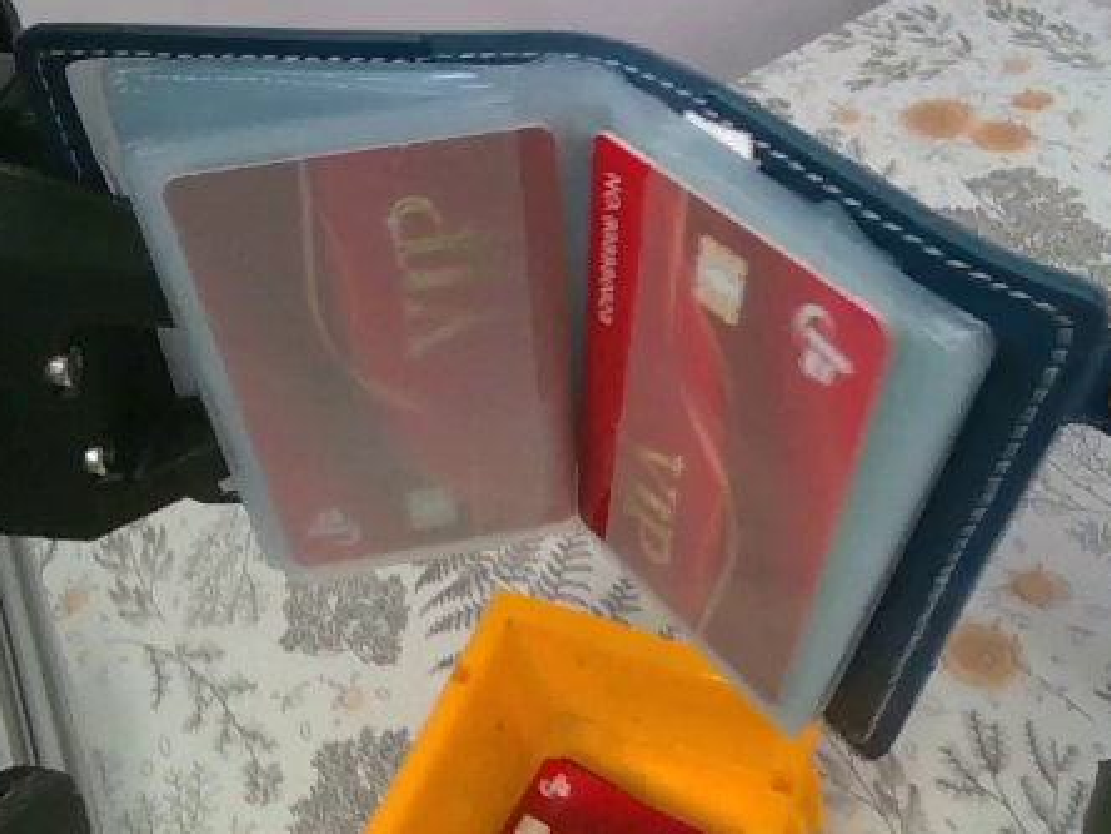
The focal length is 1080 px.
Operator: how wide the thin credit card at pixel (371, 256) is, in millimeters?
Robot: 52
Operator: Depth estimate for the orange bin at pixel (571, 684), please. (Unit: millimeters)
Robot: 387
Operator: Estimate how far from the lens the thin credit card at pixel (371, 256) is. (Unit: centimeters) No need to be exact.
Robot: 15
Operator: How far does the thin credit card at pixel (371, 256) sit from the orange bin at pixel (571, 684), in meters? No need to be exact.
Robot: 0.26
